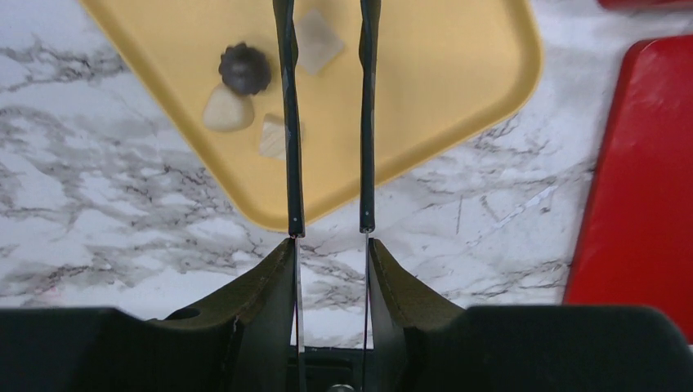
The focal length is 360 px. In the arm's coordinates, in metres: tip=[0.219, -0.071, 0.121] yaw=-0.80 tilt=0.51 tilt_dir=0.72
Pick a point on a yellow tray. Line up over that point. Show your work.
Yellow tray: pixel (458, 73)
Spot straight below the gripper: (334, 172)
Offset right in the image ≈ 0.081 m
Offset up in the image ≈ 0.066 m
Image right, in the arm's axes = (cos(yaw), sin(yaw)) = (cos(-0.80), sin(-0.80)) = (0.697, -0.717)
Image up, in the arm's axes = (-sin(yaw), cos(yaw)) = (0.717, 0.697)
Move = offset right × image right + offset up × image up = 0.081 × (0.697, -0.717) + 0.066 × (0.717, 0.697) = (0.104, -0.012) m
Goal = tip + move = (0.219, -0.071) + (0.104, -0.012) = (0.323, -0.083) m
Length of the move = √(0.104² + (-0.012)²) = 0.105 m
Lined up already (within 0.02 m)? 0.105 ≥ 0.02, so no
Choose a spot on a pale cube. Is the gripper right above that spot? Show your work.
Pale cube: pixel (317, 41)
Spot straight below the gripper: (334, 172)
Offset right in the image ≈ -0.008 m
Offset up in the image ≈ 0.085 m
Image right, in the arm's axes = (cos(yaw), sin(yaw)) = (cos(-0.80), sin(-0.80)) = (0.697, -0.717)
Image up, in the arm's axes = (-sin(yaw), cos(yaw)) = (0.717, 0.697)
Move = offset right × image right + offset up × image up = -0.008 × (0.697, -0.717) + 0.085 × (0.717, 0.697) = (0.055, 0.065) m
Goal = tip + move = (0.219, -0.071) + (0.055, 0.065) = (0.274, -0.006) m
Length of the move = √(0.055² + 0.065²) = 0.085 m
Lined up (within 0.02 m)? 0.085 ≥ 0.02, so no
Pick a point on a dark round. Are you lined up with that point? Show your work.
Dark round: pixel (243, 68)
Spot straight below the gripper: (334, 172)
Offset right in the image ≈ -0.051 m
Offset up in the image ≈ 0.070 m
Image right, in the arm's axes = (cos(yaw), sin(yaw)) = (cos(-0.80), sin(-0.80)) = (0.697, -0.717)
Image up, in the arm's axes = (-sin(yaw), cos(yaw)) = (0.717, 0.697)
Move = offset right × image right + offset up × image up = -0.051 × (0.697, -0.717) + 0.070 × (0.717, 0.697) = (0.015, 0.085) m
Goal = tip + move = (0.219, -0.071) + (0.015, 0.085) = (0.234, 0.014) m
Length of the move = √(0.015² + 0.085²) = 0.086 m
Lined up (within 0.02 m)? 0.086 ≥ 0.02, so no
